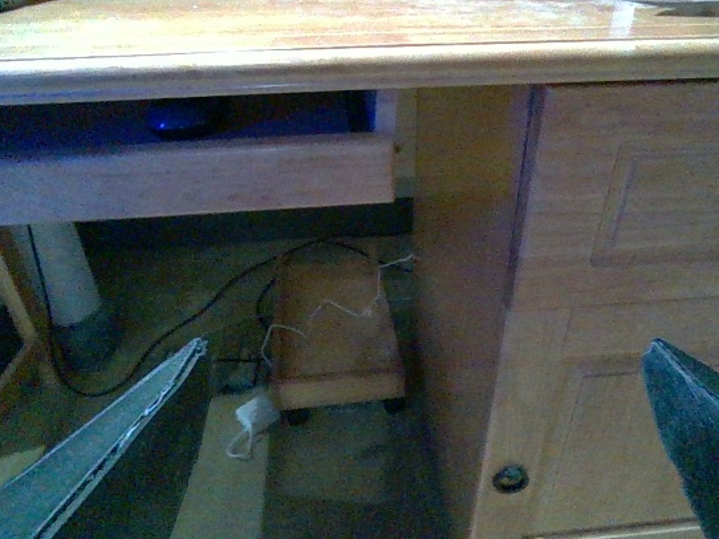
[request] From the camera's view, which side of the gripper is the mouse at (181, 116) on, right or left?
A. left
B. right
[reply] A
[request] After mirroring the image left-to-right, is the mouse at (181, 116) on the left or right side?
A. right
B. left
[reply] A
